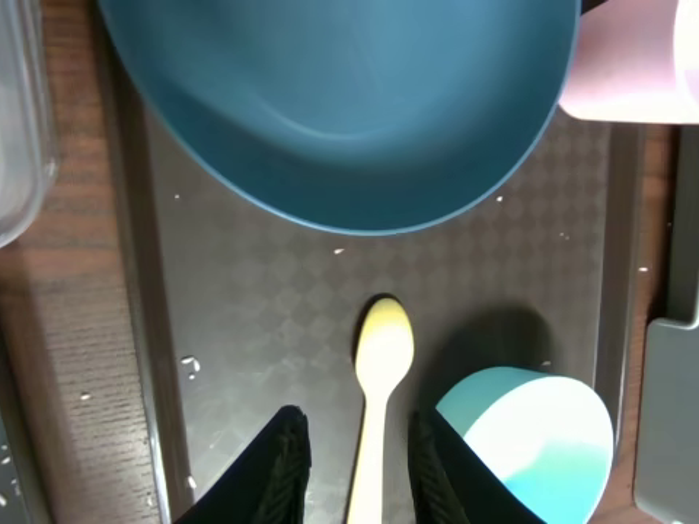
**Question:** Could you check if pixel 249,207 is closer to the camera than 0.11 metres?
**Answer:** No.

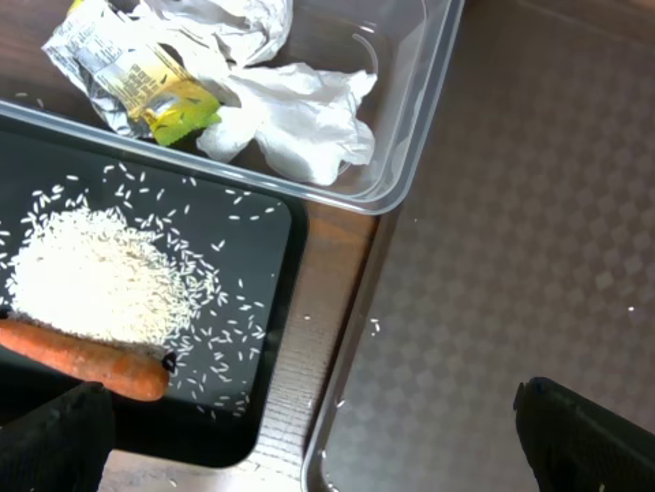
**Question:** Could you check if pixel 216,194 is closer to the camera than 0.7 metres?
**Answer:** Yes.

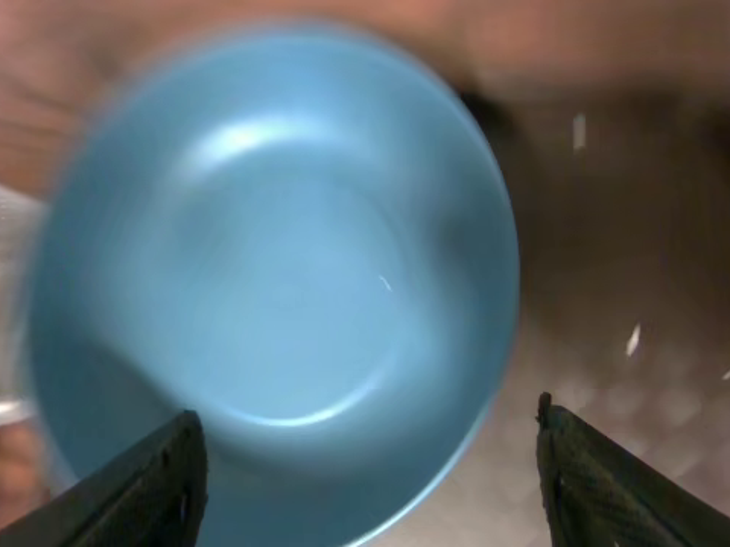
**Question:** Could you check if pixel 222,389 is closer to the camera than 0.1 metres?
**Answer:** No.

